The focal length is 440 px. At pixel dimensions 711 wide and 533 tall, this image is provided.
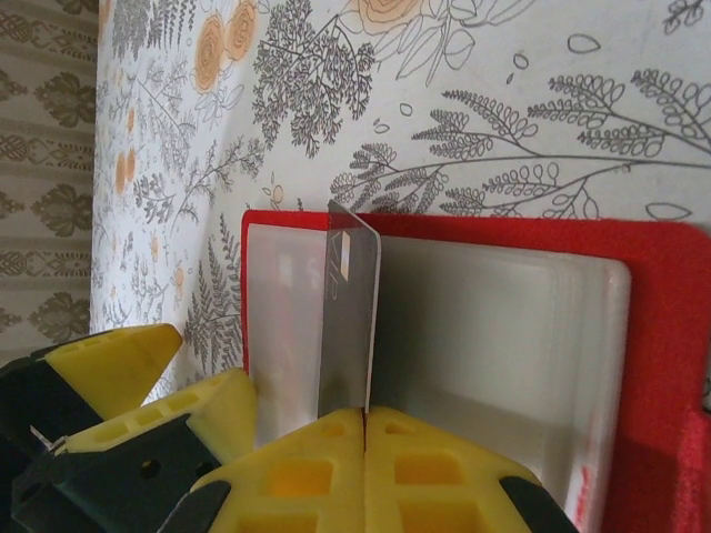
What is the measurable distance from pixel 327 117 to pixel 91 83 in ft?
1.873

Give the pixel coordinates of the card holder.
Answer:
[664,333]

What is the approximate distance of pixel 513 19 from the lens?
0.314ft

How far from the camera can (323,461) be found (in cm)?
7.0

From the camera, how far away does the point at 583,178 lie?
8.4 centimetres

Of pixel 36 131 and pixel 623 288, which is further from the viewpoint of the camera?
pixel 36 131

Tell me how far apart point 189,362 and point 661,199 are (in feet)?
0.799

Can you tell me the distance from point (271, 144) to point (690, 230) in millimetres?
149

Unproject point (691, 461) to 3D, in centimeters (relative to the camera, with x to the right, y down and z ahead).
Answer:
(5.2, 3.0, 6.7)

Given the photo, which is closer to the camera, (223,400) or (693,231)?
(693,231)

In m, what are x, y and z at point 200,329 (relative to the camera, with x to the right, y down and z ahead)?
(-0.087, 0.035, 0.239)

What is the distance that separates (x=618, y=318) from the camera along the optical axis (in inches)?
2.90

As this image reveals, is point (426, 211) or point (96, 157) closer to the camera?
point (426, 211)

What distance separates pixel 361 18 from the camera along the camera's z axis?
0.136m

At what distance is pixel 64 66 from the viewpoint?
0.546 m

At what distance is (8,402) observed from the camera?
197 millimetres

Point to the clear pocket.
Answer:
(489, 333)

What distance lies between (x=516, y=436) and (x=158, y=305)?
0.901 feet

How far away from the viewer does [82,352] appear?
0.221m
